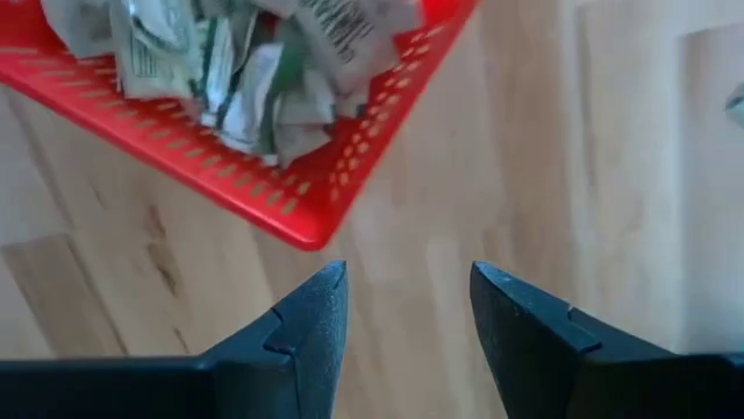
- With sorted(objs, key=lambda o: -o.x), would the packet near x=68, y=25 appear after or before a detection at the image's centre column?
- After.
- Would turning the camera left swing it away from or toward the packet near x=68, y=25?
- Toward.
